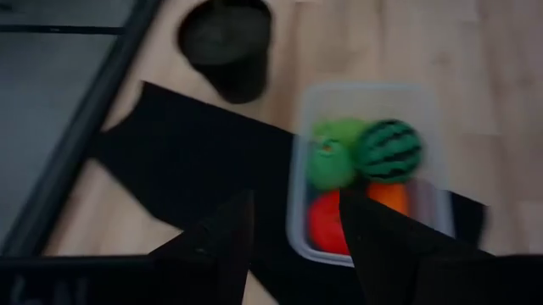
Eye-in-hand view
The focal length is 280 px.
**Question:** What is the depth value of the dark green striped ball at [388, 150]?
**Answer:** It's 23.8cm away.

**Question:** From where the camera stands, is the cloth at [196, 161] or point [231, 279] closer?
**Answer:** It's point [231, 279].

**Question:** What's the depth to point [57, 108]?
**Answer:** 165.0cm from the camera.

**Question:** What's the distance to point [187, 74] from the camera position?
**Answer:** Looks like 43.8cm.

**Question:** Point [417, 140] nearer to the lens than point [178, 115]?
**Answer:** yes

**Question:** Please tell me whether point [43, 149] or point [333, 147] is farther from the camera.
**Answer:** My answer is point [43, 149].

